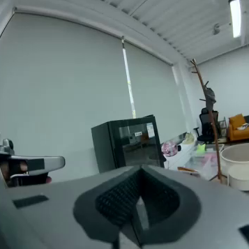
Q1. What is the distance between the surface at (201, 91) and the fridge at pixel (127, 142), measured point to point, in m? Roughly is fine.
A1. about 3.43 metres

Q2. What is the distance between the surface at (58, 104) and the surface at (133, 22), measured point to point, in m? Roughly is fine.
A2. about 1.83 metres

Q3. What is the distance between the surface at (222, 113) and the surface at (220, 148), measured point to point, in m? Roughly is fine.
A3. about 1.41 metres

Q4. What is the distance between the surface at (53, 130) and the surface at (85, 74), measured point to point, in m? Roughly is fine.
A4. about 0.70 metres

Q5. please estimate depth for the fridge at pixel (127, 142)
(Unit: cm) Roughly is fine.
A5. about 63 centimetres

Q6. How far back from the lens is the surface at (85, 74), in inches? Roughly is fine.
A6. about 45 inches

